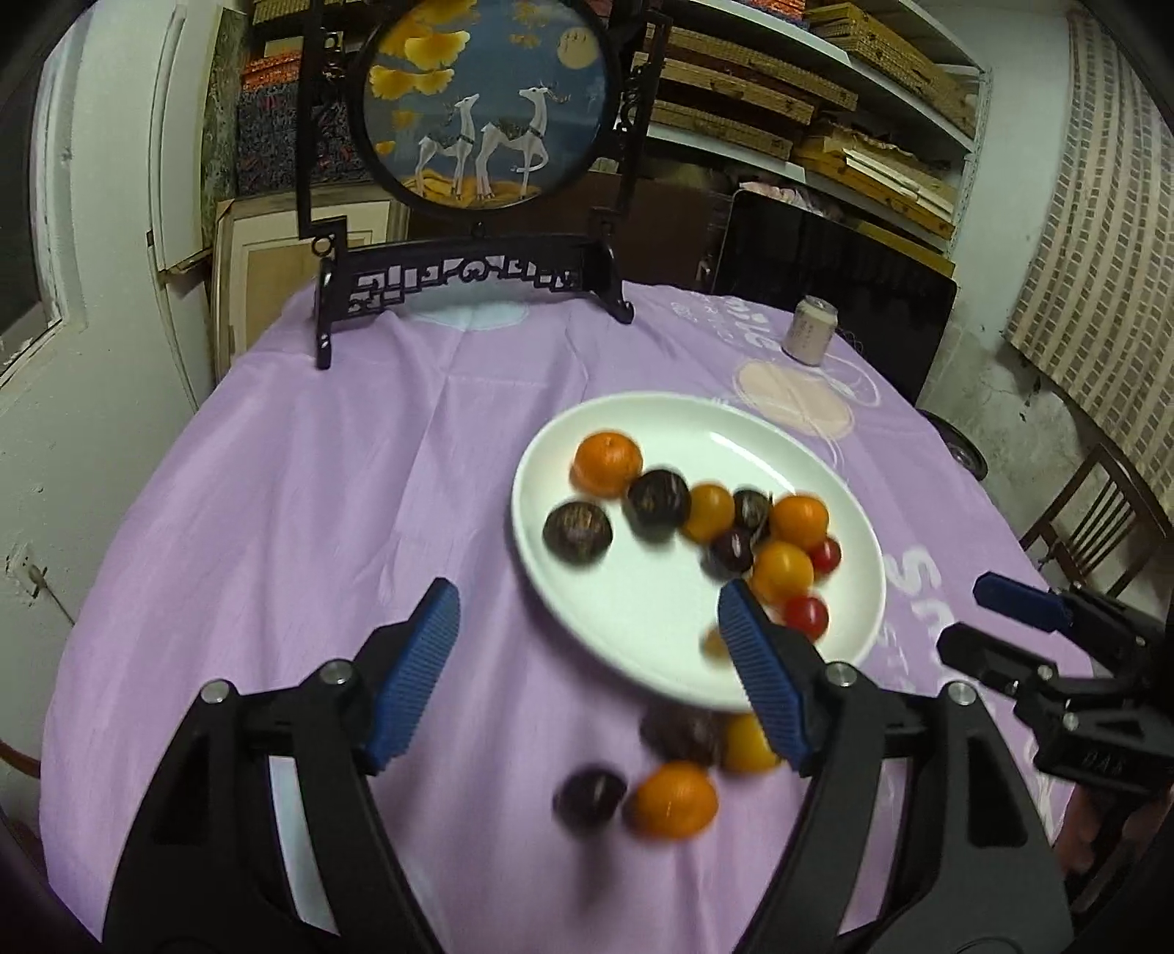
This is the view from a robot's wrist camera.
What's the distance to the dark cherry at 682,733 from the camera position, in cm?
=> 17.0
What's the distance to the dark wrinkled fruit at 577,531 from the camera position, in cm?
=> 24.9
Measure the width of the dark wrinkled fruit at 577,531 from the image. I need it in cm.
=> 3.6
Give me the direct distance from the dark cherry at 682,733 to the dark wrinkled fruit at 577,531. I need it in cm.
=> 12.3
